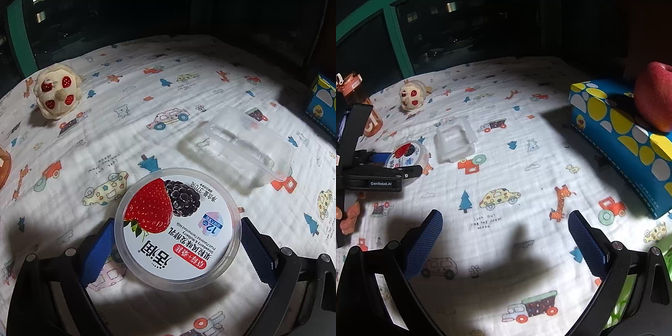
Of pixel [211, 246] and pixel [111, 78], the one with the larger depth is pixel [111, 78].
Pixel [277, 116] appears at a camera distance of 19.3 centimeters.
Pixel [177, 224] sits 9.7 centimeters from the camera.
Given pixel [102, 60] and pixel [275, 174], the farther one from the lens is pixel [102, 60].
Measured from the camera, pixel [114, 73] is 27.1 centimeters away.
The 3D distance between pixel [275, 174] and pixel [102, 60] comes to 43.8 centimeters.
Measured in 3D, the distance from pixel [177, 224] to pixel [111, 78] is 28.6 centimeters.
